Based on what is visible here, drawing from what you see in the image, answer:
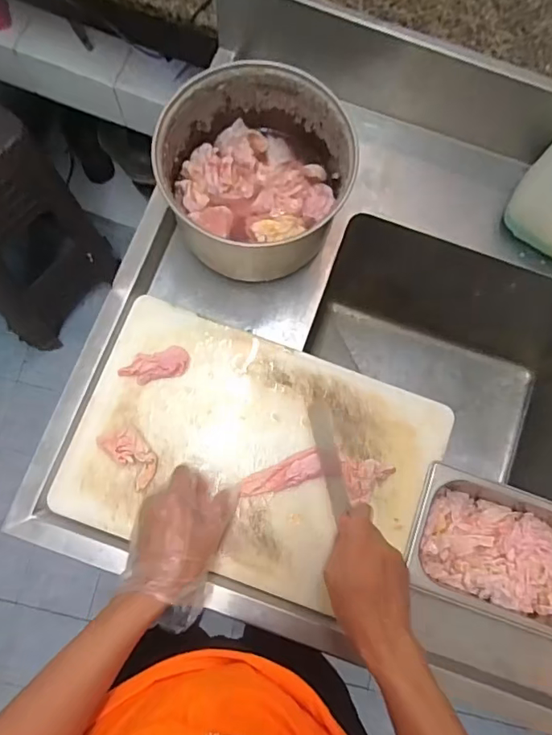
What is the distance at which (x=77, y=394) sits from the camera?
0.63 meters

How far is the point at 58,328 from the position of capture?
1.47 metres

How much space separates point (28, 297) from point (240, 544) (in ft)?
3.46

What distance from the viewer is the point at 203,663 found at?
1.501 feet

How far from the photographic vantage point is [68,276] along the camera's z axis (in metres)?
1.40

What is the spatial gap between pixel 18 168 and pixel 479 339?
3.367 feet

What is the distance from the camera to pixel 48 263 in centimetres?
133.8

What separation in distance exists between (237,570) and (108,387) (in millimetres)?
282

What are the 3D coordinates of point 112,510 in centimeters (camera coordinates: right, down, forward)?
(-20.1, 17.5, 58.8)

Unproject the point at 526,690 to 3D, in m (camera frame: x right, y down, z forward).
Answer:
(0.312, 0.403, 0.590)

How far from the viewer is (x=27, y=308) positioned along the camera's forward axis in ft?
4.46

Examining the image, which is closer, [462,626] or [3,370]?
[462,626]

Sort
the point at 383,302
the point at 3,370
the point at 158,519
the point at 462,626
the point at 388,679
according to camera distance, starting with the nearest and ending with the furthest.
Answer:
the point at 388,679
the point at 158,519
the point at 462,626
the point at 383,302
the point at 3,370

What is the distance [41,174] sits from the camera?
1.19 m

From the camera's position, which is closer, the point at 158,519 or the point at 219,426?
the point at 158,519

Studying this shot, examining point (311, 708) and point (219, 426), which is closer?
point (311, 708)

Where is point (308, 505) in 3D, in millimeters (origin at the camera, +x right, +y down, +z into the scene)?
(40, 172, 603)

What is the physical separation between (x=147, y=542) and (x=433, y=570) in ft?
1.32

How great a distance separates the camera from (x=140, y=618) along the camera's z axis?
17.00 inches

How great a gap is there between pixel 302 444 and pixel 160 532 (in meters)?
0.23

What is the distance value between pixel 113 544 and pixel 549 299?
79.0cm

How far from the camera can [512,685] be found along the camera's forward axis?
1.939 feet

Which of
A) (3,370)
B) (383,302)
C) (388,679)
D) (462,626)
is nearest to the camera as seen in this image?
(388,679)
